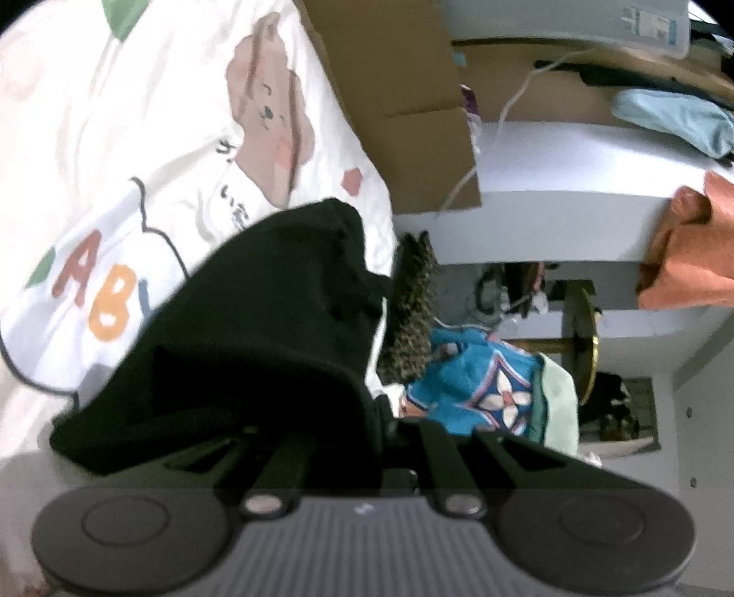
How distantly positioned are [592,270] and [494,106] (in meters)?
3.106

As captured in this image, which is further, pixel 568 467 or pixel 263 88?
pixel 263 88

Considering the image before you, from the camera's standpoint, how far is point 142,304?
18.1 centimetres

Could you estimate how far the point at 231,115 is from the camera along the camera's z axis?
0.771ft

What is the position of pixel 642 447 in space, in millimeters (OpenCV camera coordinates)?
(2499, 1105, 2123)

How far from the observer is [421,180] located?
65.6cm

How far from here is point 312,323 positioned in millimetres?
341

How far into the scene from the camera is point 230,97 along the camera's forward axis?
0.763ft

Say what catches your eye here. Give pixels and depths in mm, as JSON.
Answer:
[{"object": "black garment", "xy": [256, 322], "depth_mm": 264}]

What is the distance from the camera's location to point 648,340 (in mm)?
1992

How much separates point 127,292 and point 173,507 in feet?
0.541

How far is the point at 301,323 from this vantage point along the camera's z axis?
322mm

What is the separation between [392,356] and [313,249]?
1.070 feet

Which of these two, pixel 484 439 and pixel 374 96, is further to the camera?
pixel 374 96

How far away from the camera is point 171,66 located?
163mm

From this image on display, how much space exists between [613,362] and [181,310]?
3209mm

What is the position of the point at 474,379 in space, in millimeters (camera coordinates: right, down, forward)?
(253, 125, 747)

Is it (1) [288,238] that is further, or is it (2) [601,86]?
(2) [601,86]
